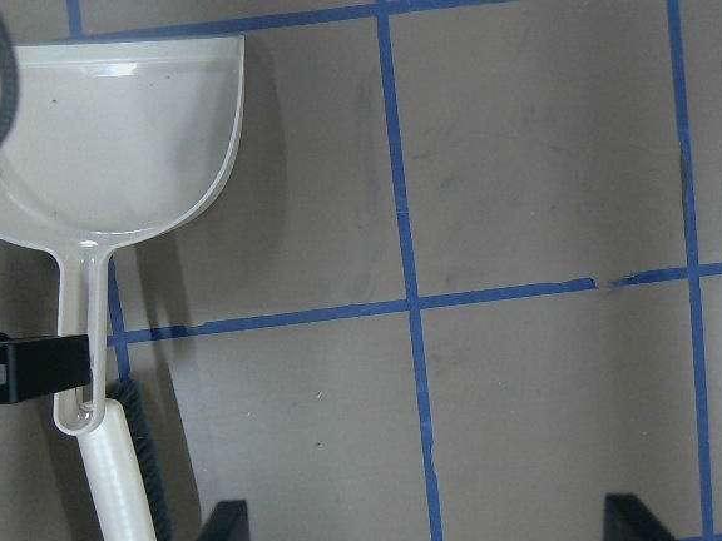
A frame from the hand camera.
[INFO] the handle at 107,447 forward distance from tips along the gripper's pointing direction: 26.3 cm
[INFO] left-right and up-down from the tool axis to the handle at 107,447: Left by 21.8 cm, down by 7.8 cm
